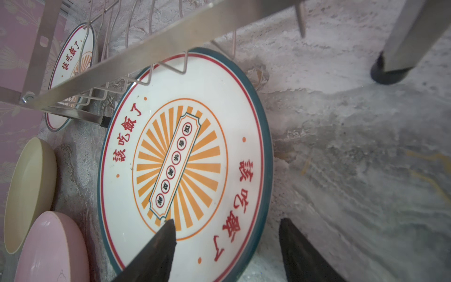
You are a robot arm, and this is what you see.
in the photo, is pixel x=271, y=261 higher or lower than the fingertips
lower
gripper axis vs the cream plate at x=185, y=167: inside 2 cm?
no
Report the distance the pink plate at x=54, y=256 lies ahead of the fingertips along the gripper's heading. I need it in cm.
8 cm
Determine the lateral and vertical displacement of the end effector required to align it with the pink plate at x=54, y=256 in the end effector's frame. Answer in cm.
left: 26 cm, down: 17 cm
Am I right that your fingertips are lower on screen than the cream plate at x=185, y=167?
yes
